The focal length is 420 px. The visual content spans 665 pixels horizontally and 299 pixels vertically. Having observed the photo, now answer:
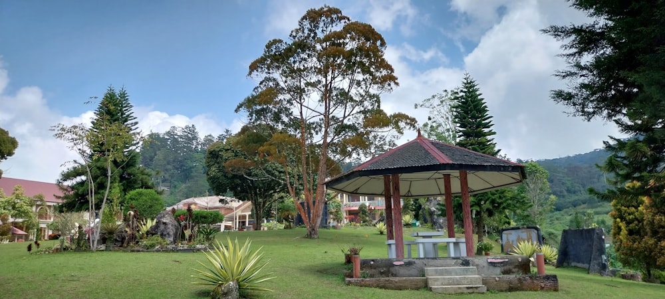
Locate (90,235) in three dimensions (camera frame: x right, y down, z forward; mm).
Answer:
(-7270, 2590, 12648)

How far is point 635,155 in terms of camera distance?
28.1 ft

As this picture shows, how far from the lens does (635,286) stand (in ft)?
33.9

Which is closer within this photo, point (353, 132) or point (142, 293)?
point (142, 293)

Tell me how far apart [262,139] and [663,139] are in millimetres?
14855

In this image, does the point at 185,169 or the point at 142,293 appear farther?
the point at 185,169

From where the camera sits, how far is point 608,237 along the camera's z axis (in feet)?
125

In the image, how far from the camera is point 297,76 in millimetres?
18141

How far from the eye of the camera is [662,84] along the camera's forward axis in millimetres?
6645

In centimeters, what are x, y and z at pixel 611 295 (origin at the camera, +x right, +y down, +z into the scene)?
(533, 279, 804)

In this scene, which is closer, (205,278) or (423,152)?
(205,278)

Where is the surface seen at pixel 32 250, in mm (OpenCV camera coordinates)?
(-9370, 3165, 13125)

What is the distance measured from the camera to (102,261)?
10062mm

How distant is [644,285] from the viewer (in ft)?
35.7

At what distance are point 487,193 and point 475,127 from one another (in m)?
3.41

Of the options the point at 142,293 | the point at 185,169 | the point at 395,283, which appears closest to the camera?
the point at 142,293

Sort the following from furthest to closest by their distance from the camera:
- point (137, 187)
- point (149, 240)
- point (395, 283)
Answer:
point (137, 187), point (149, 240), point (395, 283)

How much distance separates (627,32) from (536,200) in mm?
25037

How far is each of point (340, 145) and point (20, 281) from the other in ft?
42.4

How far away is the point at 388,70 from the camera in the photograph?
18328mm

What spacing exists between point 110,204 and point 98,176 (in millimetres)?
9154

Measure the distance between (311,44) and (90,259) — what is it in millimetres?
11739

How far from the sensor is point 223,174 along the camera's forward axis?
27594 millimetres
